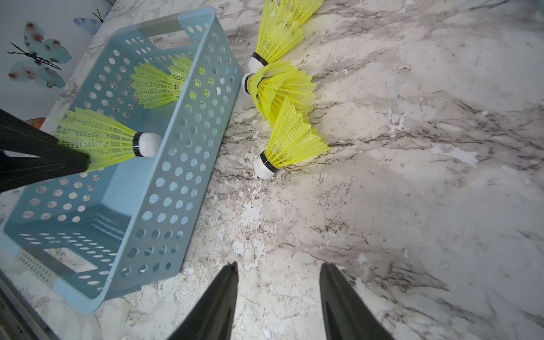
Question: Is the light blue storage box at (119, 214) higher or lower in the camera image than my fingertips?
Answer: higher

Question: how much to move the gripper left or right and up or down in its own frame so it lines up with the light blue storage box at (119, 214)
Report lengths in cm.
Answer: left 22.5 cm, down 9.1 cm

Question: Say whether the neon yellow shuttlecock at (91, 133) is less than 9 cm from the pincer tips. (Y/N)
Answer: N

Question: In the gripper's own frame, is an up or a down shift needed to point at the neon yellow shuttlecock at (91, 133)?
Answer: up

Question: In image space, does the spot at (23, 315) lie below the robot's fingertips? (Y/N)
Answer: Y

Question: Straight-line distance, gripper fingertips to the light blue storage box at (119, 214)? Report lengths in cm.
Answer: 28.9 cm

